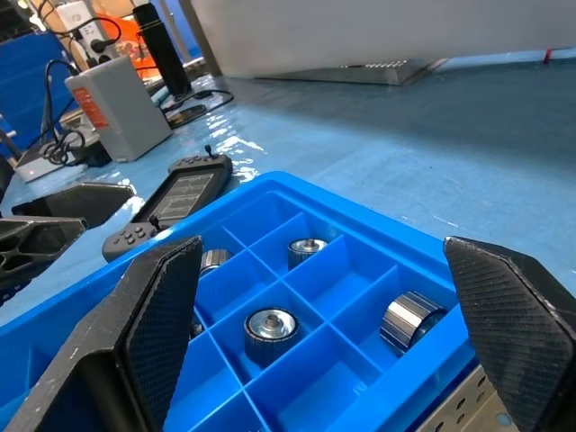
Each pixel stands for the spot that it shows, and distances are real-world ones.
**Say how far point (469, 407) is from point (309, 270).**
0.113 m.

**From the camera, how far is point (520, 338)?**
0.071 m.

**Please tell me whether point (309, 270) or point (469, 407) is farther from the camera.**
Point (309, 270).

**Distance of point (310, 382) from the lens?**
0.189 m.

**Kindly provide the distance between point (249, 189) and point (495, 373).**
0.242 m.

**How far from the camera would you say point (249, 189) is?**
0.301 m.

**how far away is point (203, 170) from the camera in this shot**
0.467 m.

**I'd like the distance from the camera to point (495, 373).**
0.079 m.

